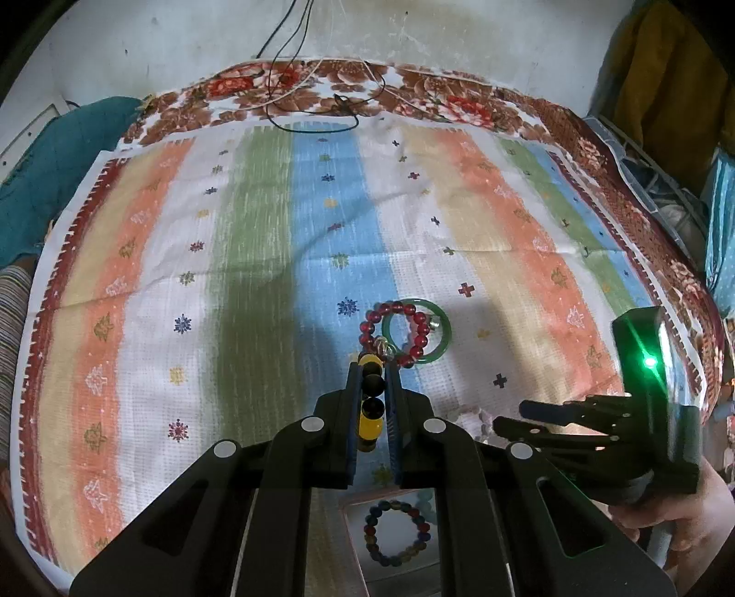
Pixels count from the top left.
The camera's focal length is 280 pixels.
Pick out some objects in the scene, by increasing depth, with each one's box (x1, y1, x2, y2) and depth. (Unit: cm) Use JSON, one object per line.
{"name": "multicolored bead bracelet", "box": [363, 500, 431, 567], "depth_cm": 18.6}
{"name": "red bead bracelet", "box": [359, 301, 431, 368], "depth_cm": 28.2}
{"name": "green bangle", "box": [381, 298, 452, 364], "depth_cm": 28.8}

